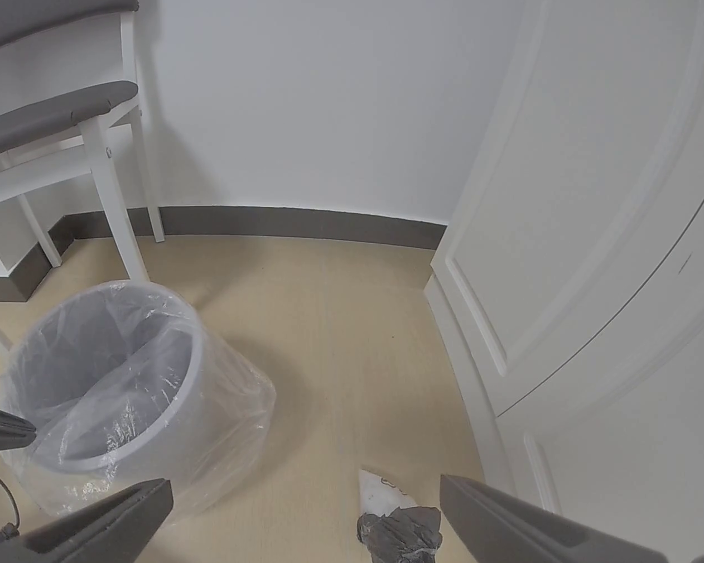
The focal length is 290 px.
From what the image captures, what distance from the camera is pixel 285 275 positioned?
2.361ft

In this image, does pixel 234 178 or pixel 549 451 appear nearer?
pixel 549 451

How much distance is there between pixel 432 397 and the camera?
54.0 centimetres

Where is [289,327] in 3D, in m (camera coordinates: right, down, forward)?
(-0.131, 0.096, 0.592)

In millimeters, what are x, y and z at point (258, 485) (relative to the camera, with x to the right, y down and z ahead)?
(-133, 299, 343)

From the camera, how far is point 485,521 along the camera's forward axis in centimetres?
5.9

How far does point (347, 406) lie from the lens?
0.483 metres

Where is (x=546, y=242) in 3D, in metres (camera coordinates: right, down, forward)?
(0.276, -0.064, 0.385)

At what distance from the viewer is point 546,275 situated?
1.244ft

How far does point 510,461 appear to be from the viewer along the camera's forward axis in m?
0.369

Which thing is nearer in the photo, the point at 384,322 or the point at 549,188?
the point at 549,188

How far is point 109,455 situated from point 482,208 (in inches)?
25.30

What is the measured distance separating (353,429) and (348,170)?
0.624 metres

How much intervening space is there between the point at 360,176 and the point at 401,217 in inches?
7.18

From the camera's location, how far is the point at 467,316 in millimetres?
558

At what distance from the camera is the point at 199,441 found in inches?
8.52

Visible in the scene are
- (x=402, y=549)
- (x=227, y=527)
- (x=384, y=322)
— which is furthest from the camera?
(x=384, y=322)

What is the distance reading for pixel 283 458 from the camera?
0.385 m

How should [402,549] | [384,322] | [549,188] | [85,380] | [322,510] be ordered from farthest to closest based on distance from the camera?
[384,322] > [549,188] > [322,510] > [85,380] > [402,549]

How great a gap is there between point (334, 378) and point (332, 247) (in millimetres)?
439

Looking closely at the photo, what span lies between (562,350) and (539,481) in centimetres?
18.1

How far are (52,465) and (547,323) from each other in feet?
1.877

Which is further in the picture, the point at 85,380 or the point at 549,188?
the point at 549,188
